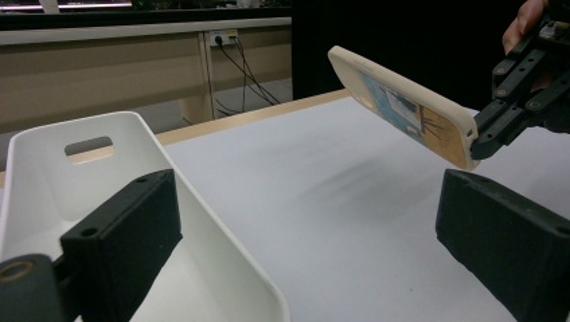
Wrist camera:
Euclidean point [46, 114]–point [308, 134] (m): 1.33
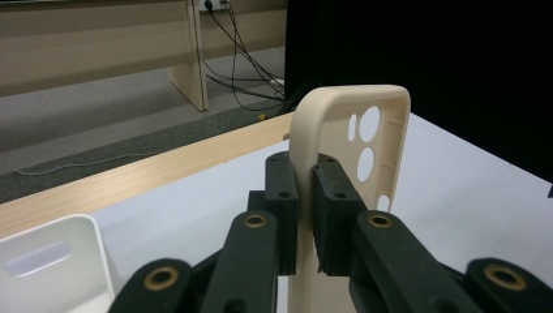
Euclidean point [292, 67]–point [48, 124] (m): 1.36
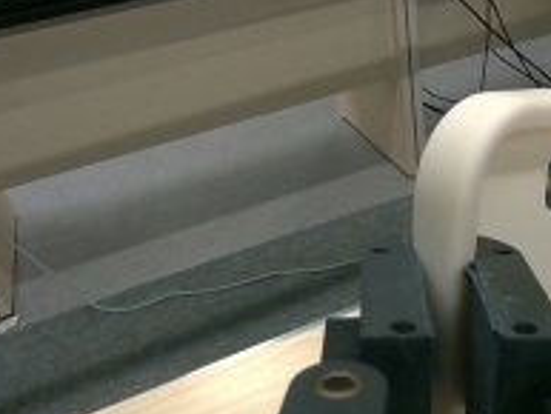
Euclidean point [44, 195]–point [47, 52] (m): 0.84
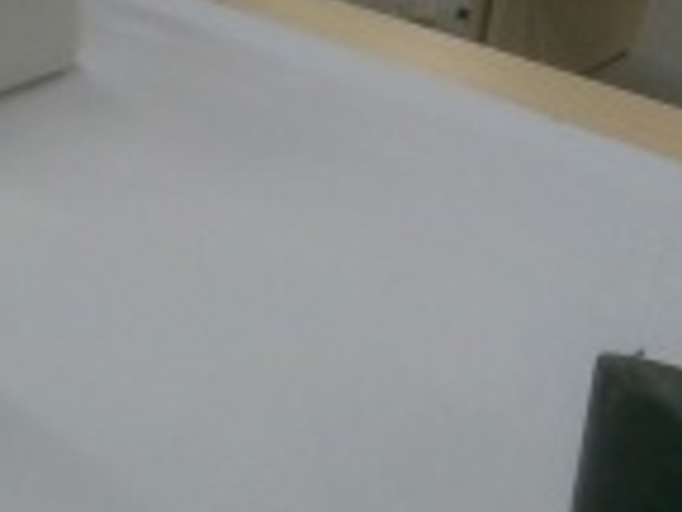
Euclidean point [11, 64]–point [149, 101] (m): 0.06
